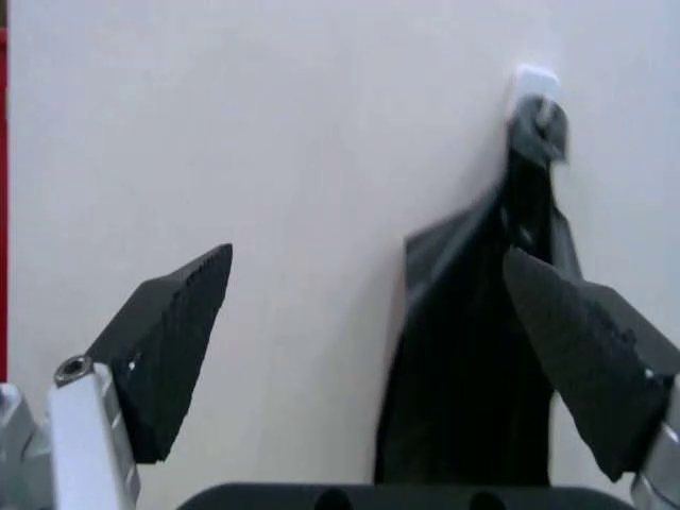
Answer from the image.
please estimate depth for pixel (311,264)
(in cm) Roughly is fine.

about 41 cm

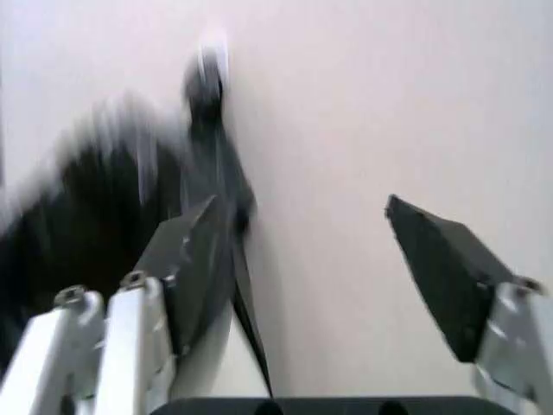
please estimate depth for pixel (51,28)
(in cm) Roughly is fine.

about 60 cm

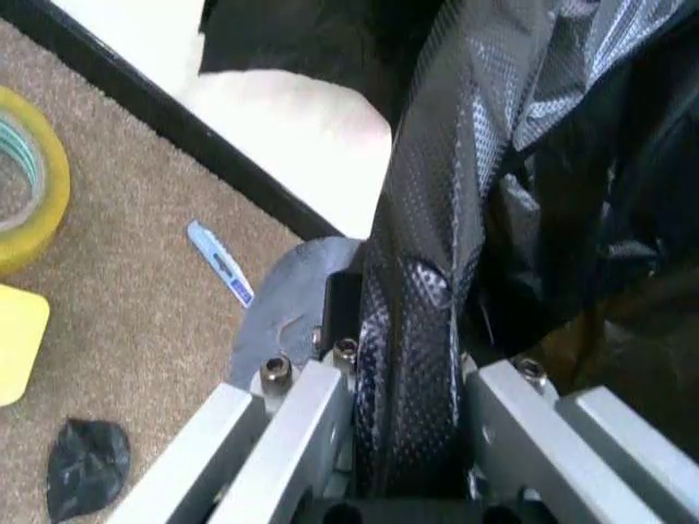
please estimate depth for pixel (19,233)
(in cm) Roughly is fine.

about 30 cm

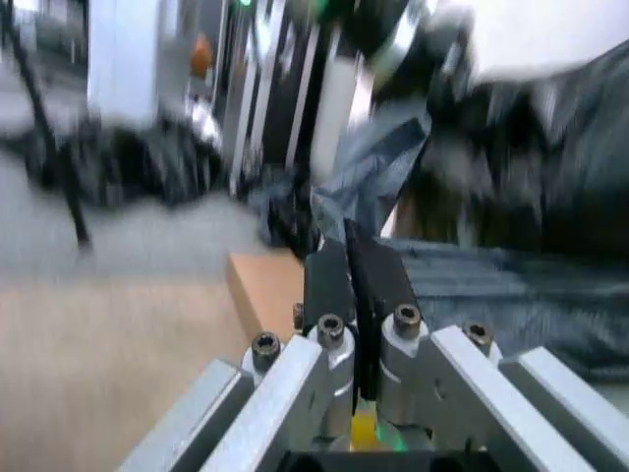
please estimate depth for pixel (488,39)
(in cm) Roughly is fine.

about 54 cm

